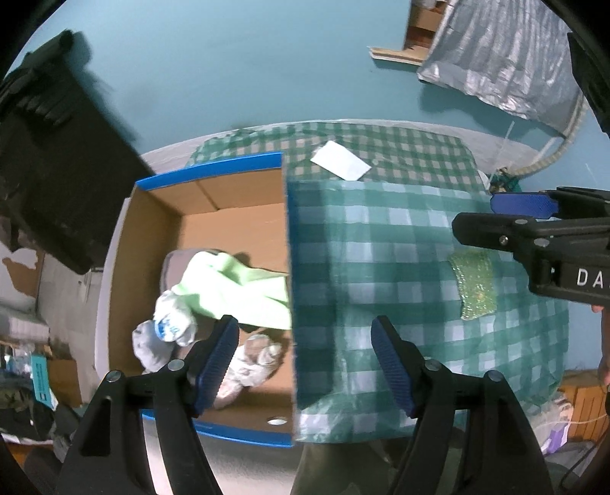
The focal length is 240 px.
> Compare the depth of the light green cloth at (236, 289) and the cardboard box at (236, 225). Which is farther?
cardboard box
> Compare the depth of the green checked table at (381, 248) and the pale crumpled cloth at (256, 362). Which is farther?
green checked table
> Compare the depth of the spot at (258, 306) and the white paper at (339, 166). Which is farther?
white paper at (339, 166)
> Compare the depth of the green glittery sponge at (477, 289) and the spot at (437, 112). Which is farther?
spot at (437, 112)
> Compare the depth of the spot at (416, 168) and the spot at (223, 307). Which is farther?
spot at (416, 168)
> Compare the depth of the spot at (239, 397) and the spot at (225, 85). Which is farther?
spot at (225, 85)
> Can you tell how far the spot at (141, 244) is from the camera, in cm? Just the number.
27.5
